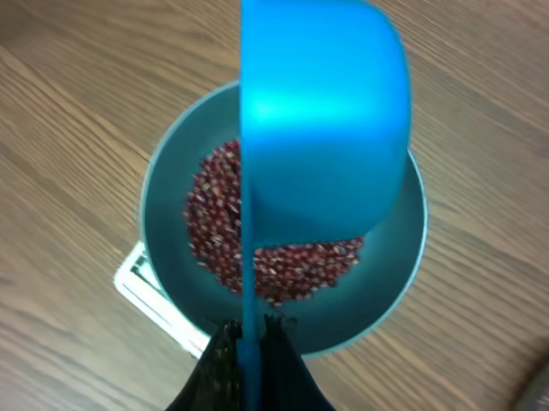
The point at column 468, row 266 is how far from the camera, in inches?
12.4 in

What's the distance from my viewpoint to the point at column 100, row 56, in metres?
0.331 m

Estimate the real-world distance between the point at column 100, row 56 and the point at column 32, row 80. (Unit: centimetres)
6.7 cm

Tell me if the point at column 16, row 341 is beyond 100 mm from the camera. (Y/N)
Y

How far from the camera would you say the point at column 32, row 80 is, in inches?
13.0 in

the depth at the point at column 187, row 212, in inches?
10.3 in

